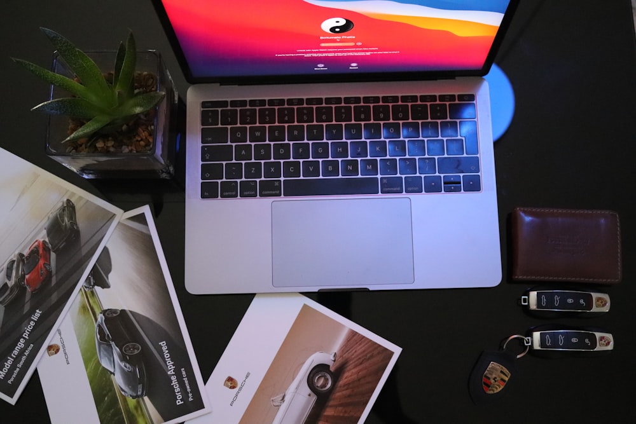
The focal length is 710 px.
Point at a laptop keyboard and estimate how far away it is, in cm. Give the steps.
Position in the image: (338, 145)
Edges: (201, 149), (477, 143)
Span in pixels = √((477 - 201)² + (149 - 143)²) = 276 px
True span ≈ 27.0 cm
Depth = focal length × true span / span in pixels = 710 × 27.0 / 276 = 69.5 cm
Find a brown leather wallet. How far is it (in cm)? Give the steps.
Position in the image: (565, 245)
Edges: (512, 240), (620, 250)
Span in pixels = √((620 - 512)² + (250 - 240)²) = 108 px
True span ≈ 10.4 cm
Depth = focal length × true span / span in pixels = 710 × 10.4 / 108 = 68.4 cm
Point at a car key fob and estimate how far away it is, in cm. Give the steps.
Position in the image: (565, 302)
Edges: (521, 301), (609, 303)
Span in pixels = √((609 - 521)² + (303 - 301)²) = 88 px
True span ≈ 8.5 cm
Depth = focal length × true span / span in pixels = 710 × 8.5 / 88 = 68.6 cm
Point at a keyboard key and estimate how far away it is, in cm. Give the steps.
Position in the image: (331, 185)
Edges: (283, 187), (378, 184)
Span in pixels = √((378 - 283)² + (187 - 184)²) = 95 px
True span ≈ 9.3 cm
Depth = focal length × true span / span in pixels = 710 × 9.3 / 95 = 69.5 cm
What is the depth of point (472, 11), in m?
0.621
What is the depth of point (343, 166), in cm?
68.8
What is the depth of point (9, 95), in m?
0.725
